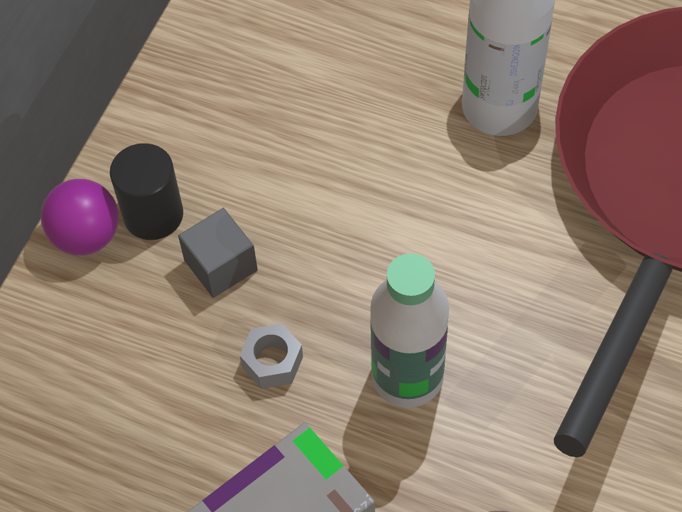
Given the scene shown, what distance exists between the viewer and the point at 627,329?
0.99 metres

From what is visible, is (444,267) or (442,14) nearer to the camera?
(444,267)

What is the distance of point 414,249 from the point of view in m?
1.09

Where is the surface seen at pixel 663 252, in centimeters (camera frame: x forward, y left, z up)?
(107.7, -23.8, 0.3)

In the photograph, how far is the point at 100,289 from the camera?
3.538 ft

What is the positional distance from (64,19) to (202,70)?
0.506 feet

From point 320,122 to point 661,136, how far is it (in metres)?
0.26

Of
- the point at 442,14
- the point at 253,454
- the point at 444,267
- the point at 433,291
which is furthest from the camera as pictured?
the point at 442,14

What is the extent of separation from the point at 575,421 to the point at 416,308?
0.422 ft

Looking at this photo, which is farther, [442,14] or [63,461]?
[442,14]

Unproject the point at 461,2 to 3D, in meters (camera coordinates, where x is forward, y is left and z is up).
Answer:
(1.201, -0.099, 0.208)

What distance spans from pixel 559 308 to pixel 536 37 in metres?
0.20

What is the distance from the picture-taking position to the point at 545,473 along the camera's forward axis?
3.279 ft

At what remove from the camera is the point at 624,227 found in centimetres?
108.8

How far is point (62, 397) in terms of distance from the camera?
1.04 m

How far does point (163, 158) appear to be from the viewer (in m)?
1.06

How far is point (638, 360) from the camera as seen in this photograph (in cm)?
103.9
